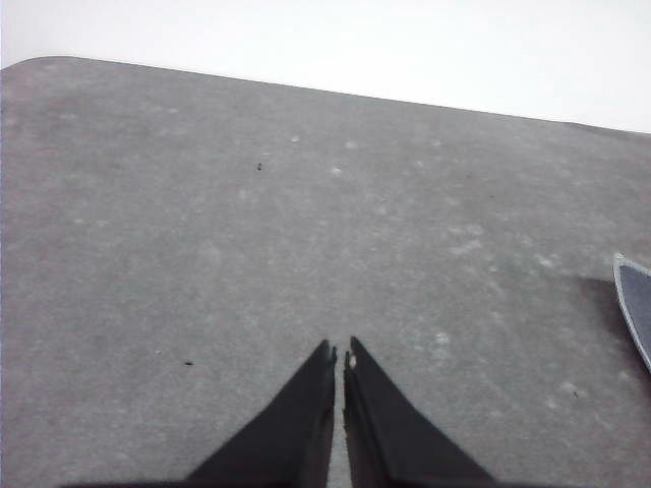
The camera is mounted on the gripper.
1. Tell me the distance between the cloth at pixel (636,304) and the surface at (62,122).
About 21.7 inches, straight-line.
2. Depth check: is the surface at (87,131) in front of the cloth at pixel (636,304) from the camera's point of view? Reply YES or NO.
NO
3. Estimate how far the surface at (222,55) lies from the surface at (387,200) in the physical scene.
It's about 15.4 inches.
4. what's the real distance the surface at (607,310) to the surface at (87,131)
Close to 19.6 inches.
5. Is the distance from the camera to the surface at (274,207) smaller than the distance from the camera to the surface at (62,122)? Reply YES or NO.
YES
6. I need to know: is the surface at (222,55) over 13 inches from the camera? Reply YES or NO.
YES
